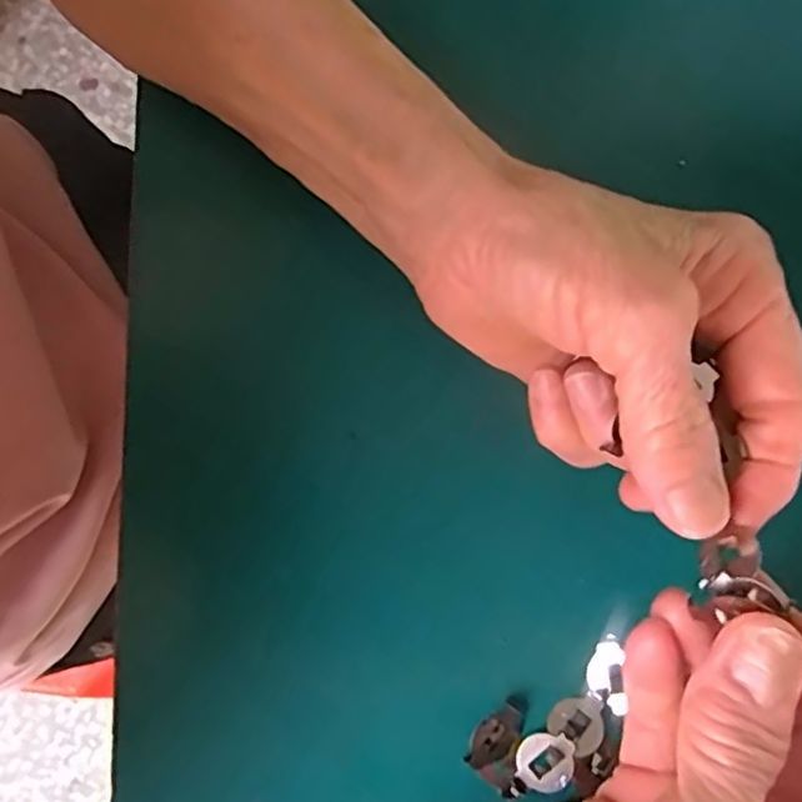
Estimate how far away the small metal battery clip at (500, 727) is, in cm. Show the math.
Endpoints: (464, 762), (528, 703)
Physical size ≈ 2.7 cm
Size in the image = √((528 - 464)² + (762 - 703)²) = 87 px
Focal length ≈ 770 px
Distance = focal length × physical size / size in the image = 770 × 2.7 / 87 = 23.9 cm
